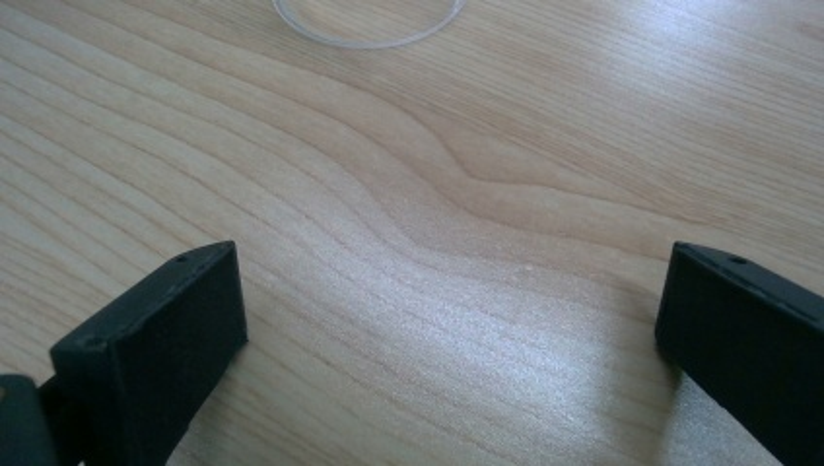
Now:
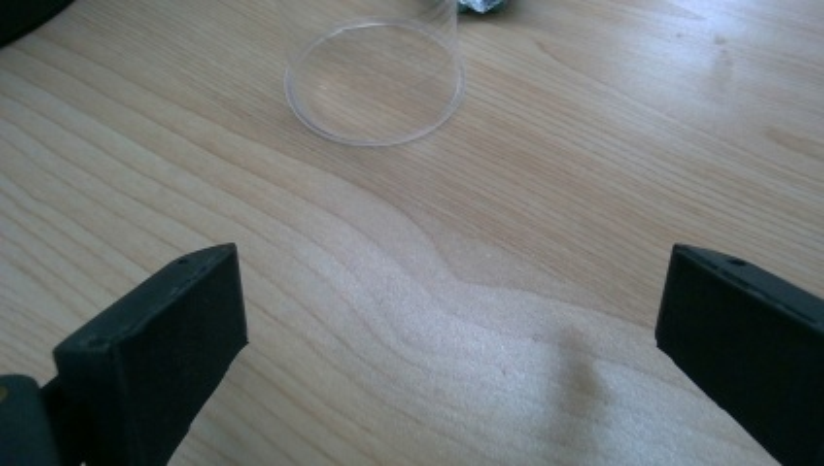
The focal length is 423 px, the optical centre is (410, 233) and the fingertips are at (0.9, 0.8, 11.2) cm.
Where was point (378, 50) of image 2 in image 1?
out of view
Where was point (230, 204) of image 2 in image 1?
[210, 108]
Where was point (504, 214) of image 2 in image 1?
[518, 112]
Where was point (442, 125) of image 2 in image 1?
[444, 26]
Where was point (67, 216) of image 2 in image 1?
[23, 124]
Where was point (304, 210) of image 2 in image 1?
[296, 112]
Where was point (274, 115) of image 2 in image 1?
[260, 21]
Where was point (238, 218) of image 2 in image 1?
[220, 122]
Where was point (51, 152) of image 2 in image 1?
[5, 61]
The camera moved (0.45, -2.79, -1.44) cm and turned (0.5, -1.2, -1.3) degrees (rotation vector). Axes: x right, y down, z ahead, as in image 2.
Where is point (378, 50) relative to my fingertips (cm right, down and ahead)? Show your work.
Match in image 1: out of view, so can't triangulate
Depth ≈ 17.5 cm
Right of the camera = (x - centre x) · depth / focal length = (378 - 410) · 17.5 / 423 = -1.3 cm
Down from the camera = (y - centre y) · depth / focal length = (50 - 233) · 17.5 / 423 = -7.6 cm
Offset = (right, down, depth) - fingertips = (-1.3, -7.6, 17.5) - (0.9, 0.8, 11.2) = (-2.2, -8.4, 6.3) cm
Would the fingertips close on that exact spot? no
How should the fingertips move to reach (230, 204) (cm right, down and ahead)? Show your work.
Match in image 1: (210, 108)
Lens distortion: small
Without the rotation = (210, 108) rotated by (-0.5, 1.2, 1.3) degrees = (224, 109)
Shift in y = 109 - 204 = -95 px
Pixels from centre = 109 - 233 = -124 px
Depth = (focal length · move down - pixels from centre · move ahead) / shift = (423 · (-2.79) - (-124) · (-1.44)) / (-95) = (-1180.17 - 178.56) / (-95) = -1358.73 / (-95) = 14.3 cm
Right of the camera = (x - centre x) · depth / focal length = (230 - 410) · 14.3 / 423 = -6.1 cm
Down from the camera = (y - centre y) · depth / focal length = (204 - 233) · 14.3 / 423 = -1.0 cm
Offset = (right, down, depth) - fingertips = (-6.1, -1.0, 14.3) - (0.9, 0.8, 11.2) = (-7.0, -1.8, 3.1) cm
Would the fingertips close on that exact spot? no
